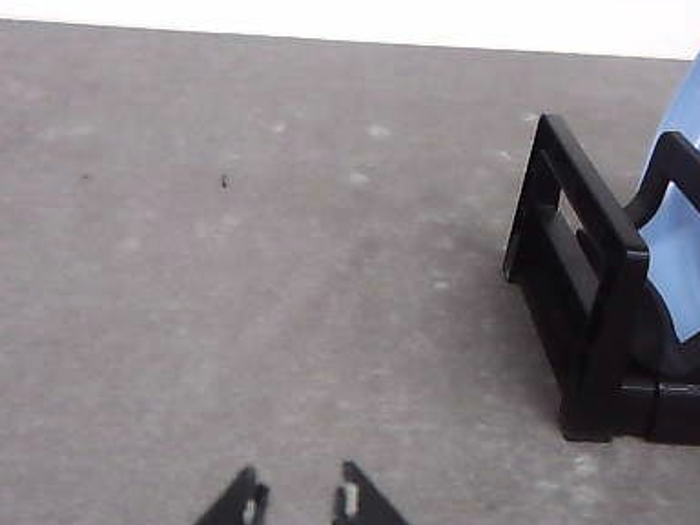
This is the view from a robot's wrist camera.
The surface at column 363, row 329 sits 354 mm from the camera.
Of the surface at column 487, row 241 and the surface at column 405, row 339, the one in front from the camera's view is the surface at column 405, row 339.
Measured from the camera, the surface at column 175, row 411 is 298 mm away.
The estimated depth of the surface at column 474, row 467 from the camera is 289 mm.
